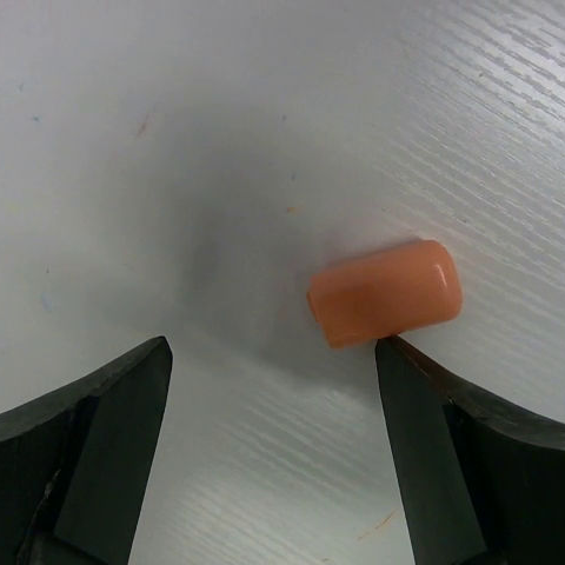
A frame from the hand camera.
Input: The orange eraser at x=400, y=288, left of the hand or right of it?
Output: Right.
